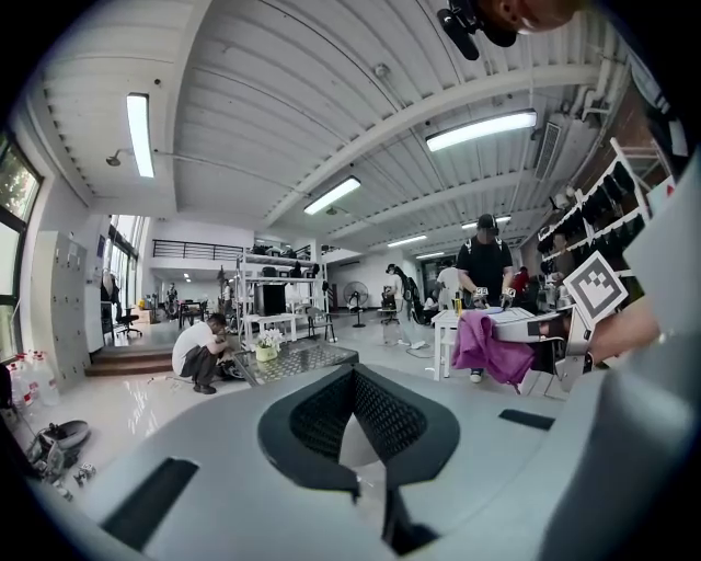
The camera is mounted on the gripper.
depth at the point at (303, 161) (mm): 2040
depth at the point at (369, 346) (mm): 3211
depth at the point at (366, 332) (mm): 4443
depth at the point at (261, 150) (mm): 1681
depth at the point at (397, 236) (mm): 5510
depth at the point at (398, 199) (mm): 3274
